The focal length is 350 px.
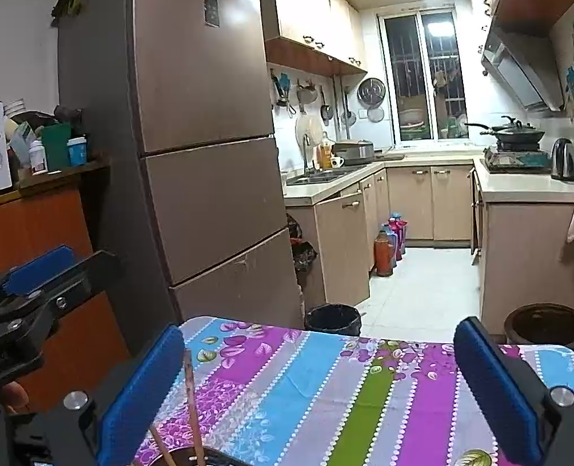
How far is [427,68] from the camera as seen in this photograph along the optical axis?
2942 millimetres

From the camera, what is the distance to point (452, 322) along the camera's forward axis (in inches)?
70.28

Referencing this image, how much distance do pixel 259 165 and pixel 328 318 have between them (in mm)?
874

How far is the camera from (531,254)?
4.108ft

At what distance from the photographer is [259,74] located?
115.1 centimetres

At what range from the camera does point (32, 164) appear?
0.734m

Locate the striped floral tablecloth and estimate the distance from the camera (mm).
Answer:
(375, 403), 435 mm

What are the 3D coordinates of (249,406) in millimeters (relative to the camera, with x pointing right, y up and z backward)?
(-60, -256, -472)

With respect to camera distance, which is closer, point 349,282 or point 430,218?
point 349,282

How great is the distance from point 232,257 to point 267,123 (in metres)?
0.492

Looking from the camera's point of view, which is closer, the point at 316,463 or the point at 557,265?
the point at 316,463

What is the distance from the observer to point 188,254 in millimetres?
937

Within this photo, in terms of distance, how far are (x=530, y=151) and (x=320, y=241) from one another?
1320mm

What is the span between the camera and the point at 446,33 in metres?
2.746

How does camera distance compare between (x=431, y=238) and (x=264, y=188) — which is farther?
(x=431, y=238)

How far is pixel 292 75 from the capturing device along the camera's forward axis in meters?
2.592

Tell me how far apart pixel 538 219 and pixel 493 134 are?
81.2 centimetres

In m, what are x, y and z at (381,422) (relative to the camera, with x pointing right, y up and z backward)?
(0.118, -0.248, -0.397)
